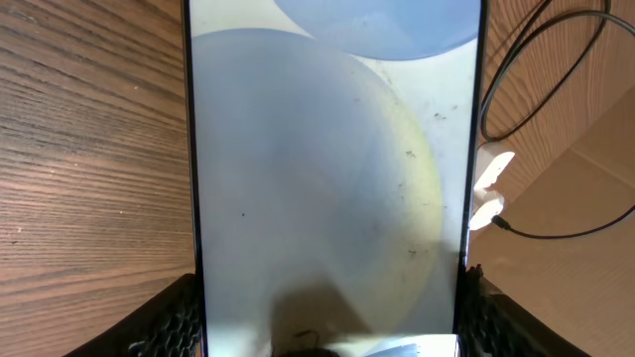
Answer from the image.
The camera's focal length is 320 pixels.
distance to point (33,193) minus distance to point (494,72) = -0.16 meters
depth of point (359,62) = 0.07 meters
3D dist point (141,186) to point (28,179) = 0.05 meters
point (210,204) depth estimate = 0.08 meters
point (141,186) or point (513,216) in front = point (141,186)
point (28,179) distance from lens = 0.14 meters
